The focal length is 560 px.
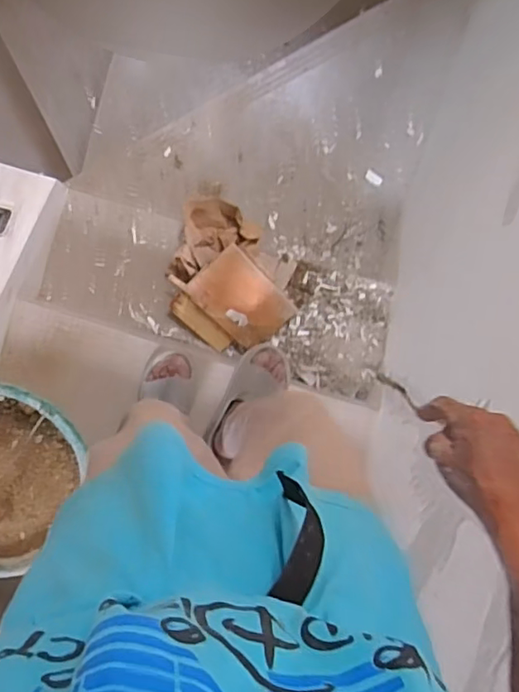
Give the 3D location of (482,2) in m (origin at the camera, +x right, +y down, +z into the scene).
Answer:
(0.508, -0.805, 1.410)

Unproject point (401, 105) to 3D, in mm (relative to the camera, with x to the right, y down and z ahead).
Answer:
(349, -609, 1491)

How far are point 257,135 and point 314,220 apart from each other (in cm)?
26.6

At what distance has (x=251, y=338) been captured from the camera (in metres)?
1.32

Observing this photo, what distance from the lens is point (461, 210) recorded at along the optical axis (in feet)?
3.67

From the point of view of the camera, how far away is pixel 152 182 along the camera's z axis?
1.46 meters

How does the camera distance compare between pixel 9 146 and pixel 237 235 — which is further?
pixel 9 146

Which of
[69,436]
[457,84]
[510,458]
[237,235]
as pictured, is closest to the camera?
[510,458]

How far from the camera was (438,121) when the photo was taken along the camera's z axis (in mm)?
1482

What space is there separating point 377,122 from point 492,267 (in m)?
0.68

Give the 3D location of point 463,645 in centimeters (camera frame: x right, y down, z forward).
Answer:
(24.9, 37.5, 74.0)

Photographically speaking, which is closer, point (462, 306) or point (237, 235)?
point (462, 306)

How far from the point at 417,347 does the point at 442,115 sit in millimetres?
670

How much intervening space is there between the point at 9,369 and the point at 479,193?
38.08 inches

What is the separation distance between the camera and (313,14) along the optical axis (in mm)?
1621

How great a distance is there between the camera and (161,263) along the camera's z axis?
1.32 metres

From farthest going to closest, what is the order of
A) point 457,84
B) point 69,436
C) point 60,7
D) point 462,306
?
point 60,7 → point 457,84 → point 462,306 → point 69,436

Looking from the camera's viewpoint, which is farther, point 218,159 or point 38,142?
point 38,142

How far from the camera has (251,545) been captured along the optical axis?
413mm

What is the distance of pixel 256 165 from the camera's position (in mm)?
1484

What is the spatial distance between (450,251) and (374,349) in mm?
291

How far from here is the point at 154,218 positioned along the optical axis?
4.273 ft

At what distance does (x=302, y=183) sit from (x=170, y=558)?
127.5cm
